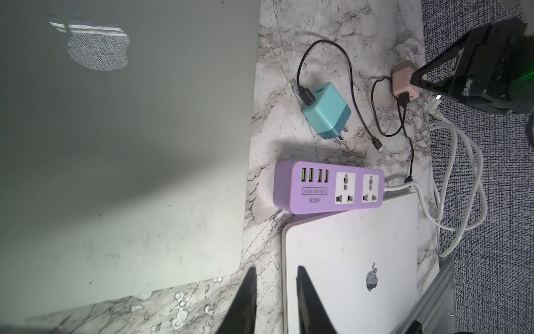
(1) I need to point straight at the gray laptop @ 115,145. How much left/right, how much up/down in cm? Format: JSON Positive means left and up.
Solution: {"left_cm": 10.0, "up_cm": 4.8}
(2) What's the approach-axis offset to the gray laptop @ 115,145 from the fingertips in cm? Format: JSON
Solution: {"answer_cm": 5.0}
